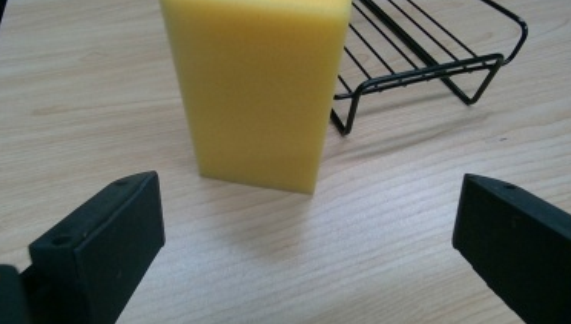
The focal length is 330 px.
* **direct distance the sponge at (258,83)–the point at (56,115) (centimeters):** 17
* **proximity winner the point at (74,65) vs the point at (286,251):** point at (286,251)
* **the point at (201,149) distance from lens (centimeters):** 18
